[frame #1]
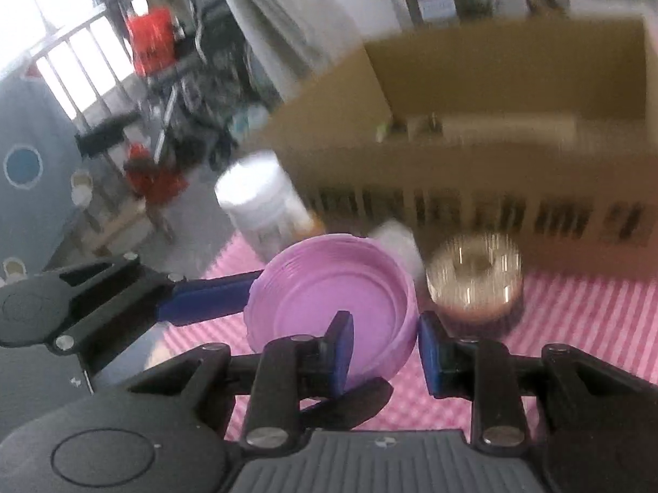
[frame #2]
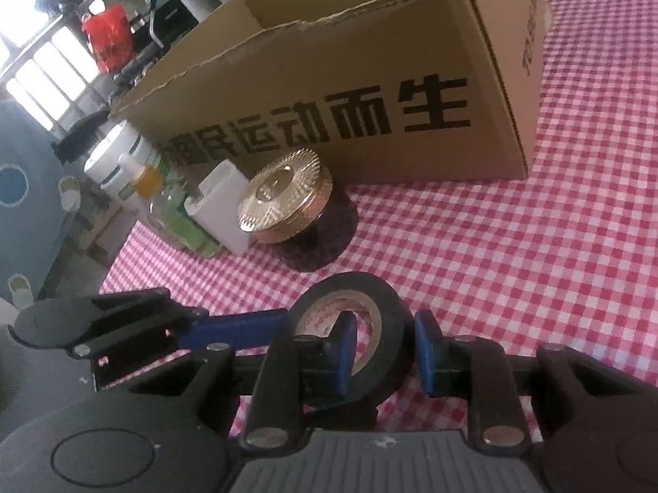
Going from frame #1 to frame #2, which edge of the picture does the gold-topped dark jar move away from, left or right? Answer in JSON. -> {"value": "right"}
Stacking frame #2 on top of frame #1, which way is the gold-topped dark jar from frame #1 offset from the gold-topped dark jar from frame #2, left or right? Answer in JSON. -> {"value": "right"}
